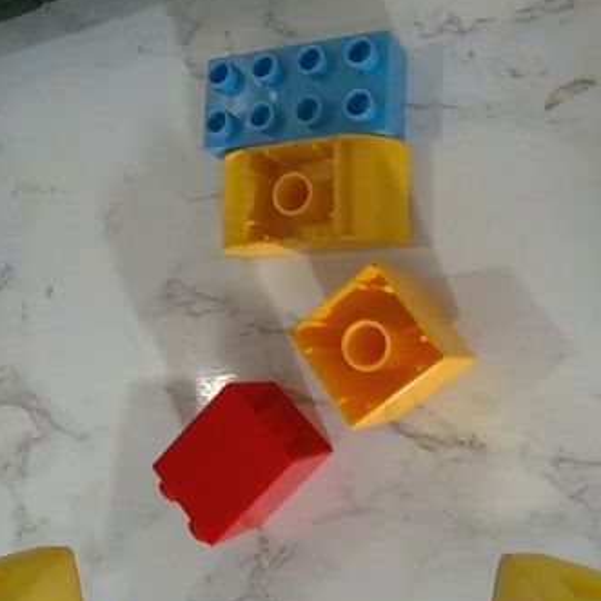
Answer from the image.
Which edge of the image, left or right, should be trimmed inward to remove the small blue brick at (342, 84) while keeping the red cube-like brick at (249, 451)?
right

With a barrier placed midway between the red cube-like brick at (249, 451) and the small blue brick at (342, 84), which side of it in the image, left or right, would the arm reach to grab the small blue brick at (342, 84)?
right

